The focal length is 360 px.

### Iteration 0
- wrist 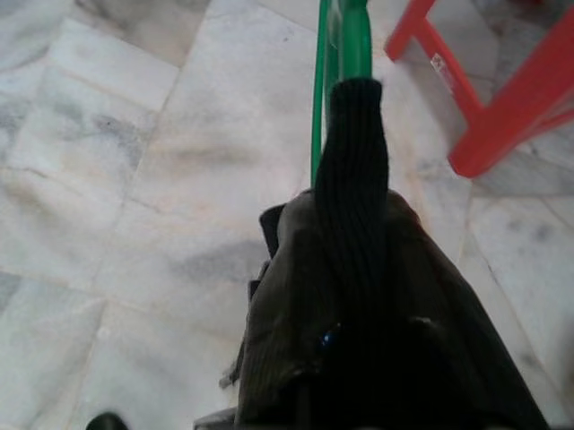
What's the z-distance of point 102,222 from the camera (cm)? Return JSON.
{"answer_cm": 70.4}

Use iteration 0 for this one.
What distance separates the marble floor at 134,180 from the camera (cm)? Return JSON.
{"answer_cm": 72.1}

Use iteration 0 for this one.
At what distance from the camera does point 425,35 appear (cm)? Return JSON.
{"answer_cm": 64.2}


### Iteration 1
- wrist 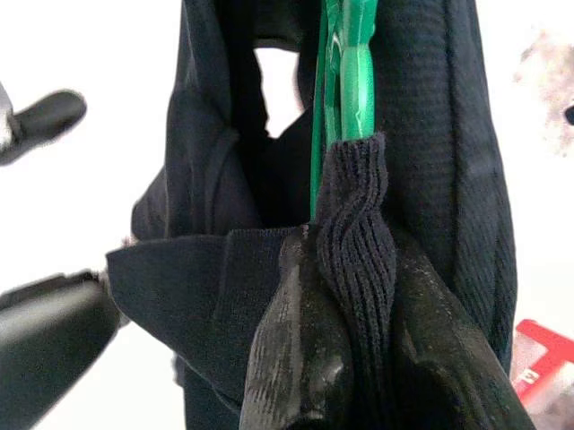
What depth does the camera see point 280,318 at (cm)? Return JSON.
{"answer_cm": 6.1}

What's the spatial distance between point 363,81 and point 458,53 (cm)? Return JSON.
{"answer_cm": 2.2}

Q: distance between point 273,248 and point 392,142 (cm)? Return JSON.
{"answer_cm": 4.8}

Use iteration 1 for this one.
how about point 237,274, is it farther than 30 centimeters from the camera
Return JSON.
{"answer": false}

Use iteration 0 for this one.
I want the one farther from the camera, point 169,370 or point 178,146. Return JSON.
{"answer": "point 178,146"}

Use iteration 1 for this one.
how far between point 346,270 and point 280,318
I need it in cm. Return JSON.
{"answer_cm": 1.4}

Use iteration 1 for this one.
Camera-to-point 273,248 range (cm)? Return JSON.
{"answer_cm": 11.0}

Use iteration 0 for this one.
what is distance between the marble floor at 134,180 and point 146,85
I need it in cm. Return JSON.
{"answer_cm": 21.2}

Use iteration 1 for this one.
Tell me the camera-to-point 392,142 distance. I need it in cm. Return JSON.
{"answer_cm": 8.2}

